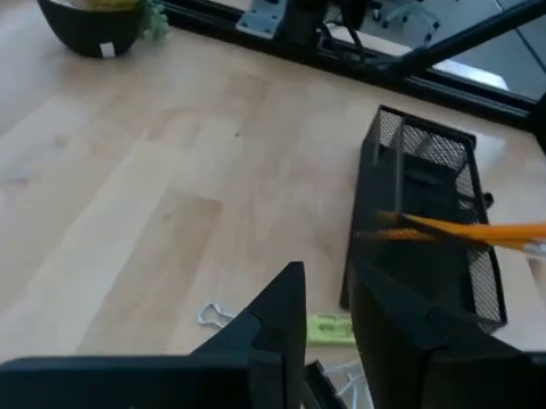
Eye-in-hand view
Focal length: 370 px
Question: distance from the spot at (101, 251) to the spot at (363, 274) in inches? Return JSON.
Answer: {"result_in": 8.5}

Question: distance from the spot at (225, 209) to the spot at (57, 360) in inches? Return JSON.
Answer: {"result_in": 10.5}

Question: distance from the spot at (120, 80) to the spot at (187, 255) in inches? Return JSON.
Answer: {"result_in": 9.2}

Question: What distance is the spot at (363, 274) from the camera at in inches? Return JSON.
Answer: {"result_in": 3.6}

